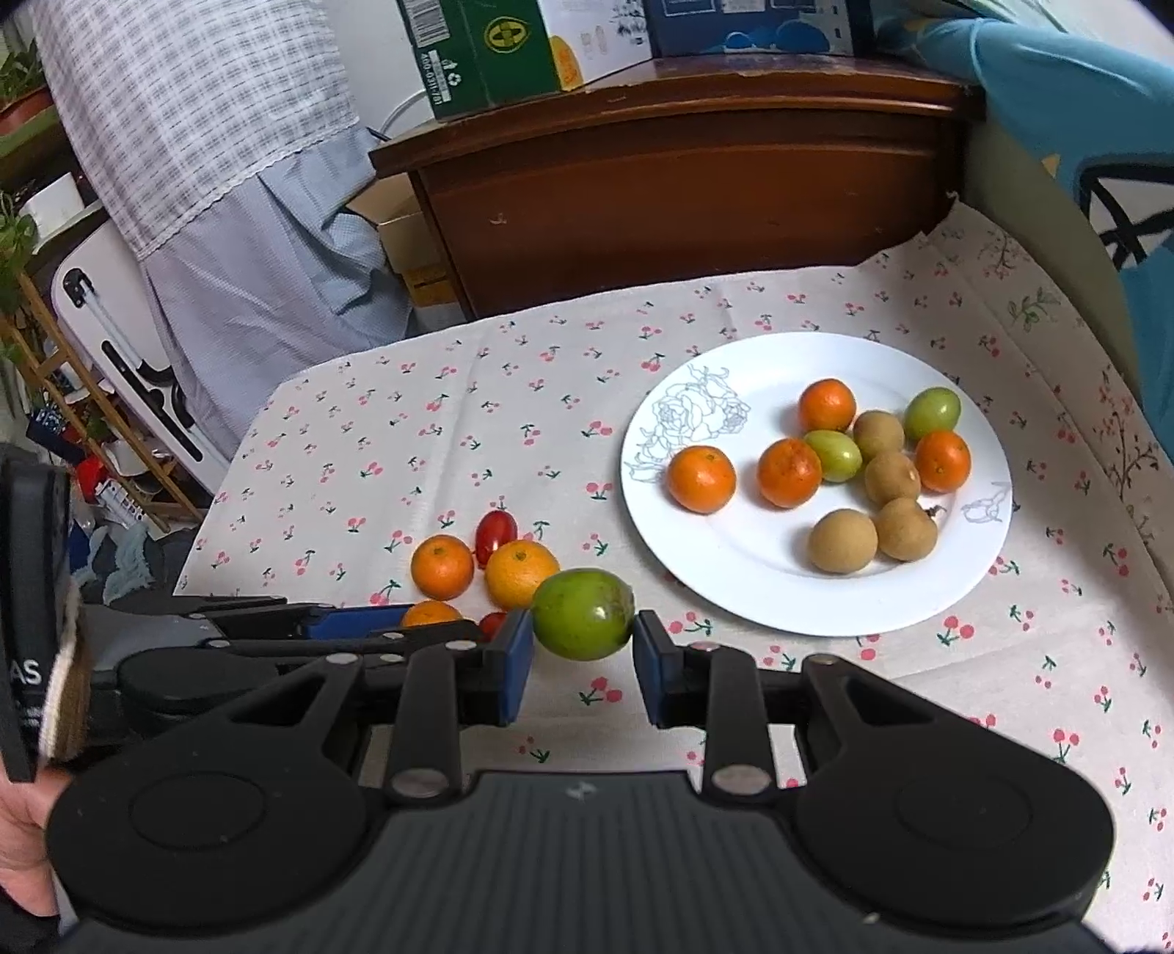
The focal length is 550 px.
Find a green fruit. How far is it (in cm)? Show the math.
Location: (580, 610)
Endpoints: (582, 568), (582, 660)
Apparent size = 660 - 568 = 92 px
True size: about 2.5 cm
Depth = focal length * true size / apparent size = 550 * 2.5 / 92 = 14.9 cm
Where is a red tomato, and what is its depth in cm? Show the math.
Location: (499, 528)
Endpoints: (475, 549), (512, 517)
Apparent size = sqrt((512 - 475)^2 + (549 - 517)^2) = 49 px
True size: about 2.5 cm
Depth = focal length * true size / apparent size = 550 * 2.5 / 49 = 28.1 cm
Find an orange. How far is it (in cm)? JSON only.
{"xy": [442, 561], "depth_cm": 25.4}
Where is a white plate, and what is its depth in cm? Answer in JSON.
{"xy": [735, 395], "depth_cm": 30.6}
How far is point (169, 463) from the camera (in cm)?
77.1
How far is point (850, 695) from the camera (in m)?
0.078
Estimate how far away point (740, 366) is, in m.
0.314
